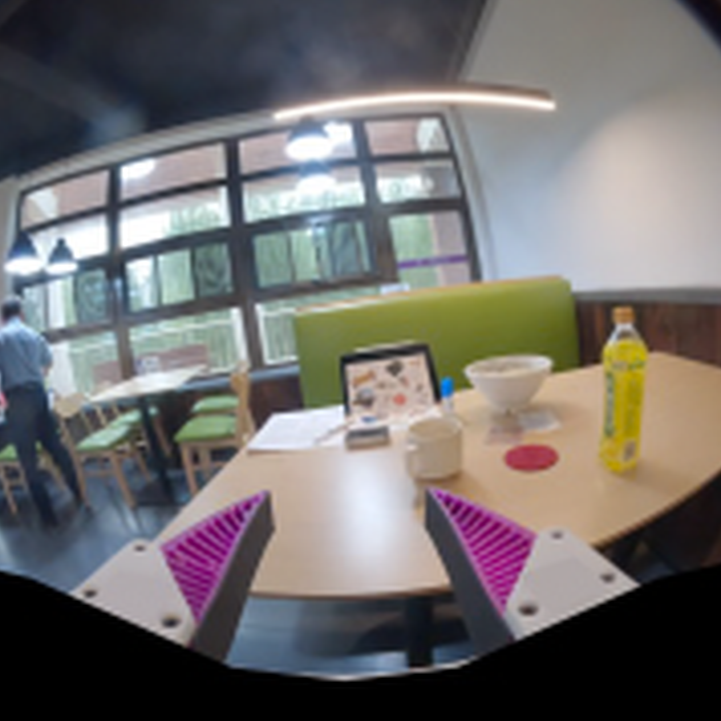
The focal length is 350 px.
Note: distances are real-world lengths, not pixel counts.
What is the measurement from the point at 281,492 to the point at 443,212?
3322 mm

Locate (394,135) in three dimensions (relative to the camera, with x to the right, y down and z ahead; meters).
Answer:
(0.374, -2.296, 3.083)

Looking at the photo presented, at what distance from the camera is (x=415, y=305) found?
1446 mm

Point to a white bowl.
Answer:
(508, 382)

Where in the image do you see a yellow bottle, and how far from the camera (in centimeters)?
(625,398), 35.7 centimeters

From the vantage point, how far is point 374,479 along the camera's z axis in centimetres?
52.6

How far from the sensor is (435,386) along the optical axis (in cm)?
90.2

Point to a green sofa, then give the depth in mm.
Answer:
(459, 326), 1446 mm

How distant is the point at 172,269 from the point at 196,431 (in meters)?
1.96

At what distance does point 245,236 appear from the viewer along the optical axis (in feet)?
10.36

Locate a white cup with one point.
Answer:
[431,439]

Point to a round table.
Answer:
(682, 427)

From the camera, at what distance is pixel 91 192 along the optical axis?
2.76 metres

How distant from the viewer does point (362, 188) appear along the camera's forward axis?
315.9 centimetres

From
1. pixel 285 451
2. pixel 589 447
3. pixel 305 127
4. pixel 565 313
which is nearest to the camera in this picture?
pixel 589 447

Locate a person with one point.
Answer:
(22, 386)

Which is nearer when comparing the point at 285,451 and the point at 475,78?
the point at 285,451

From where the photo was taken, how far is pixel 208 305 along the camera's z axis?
321.6cm

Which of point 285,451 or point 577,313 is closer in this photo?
point 285,451

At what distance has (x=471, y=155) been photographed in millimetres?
2750

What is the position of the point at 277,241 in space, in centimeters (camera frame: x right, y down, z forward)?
(-79.0, -114.8, 319.9)

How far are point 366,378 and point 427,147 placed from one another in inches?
125.79

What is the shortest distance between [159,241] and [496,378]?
3585 mm
